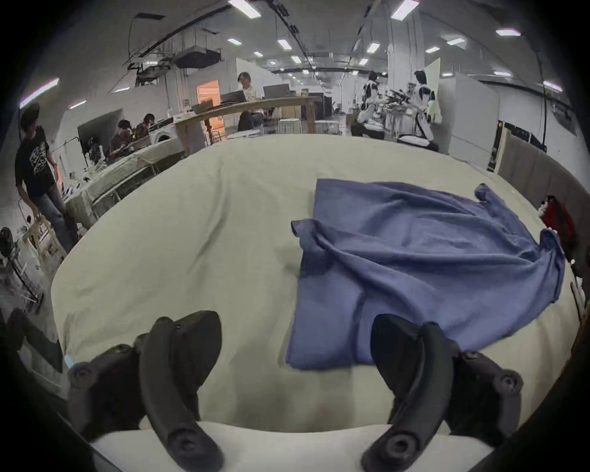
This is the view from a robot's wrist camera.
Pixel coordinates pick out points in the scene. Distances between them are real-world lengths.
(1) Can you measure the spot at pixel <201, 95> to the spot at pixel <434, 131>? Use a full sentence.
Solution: The spot at pixel <434, 131> lies at a distance from the spot at pixel <201, 95> of about 8.06 metres.
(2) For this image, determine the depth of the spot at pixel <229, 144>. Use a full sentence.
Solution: From where the picture was taken, the spot at pixel <229, 144> is about 0.82 metres away.
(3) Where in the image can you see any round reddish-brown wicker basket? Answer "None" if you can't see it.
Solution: None
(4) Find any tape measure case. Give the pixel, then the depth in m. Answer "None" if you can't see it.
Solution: None
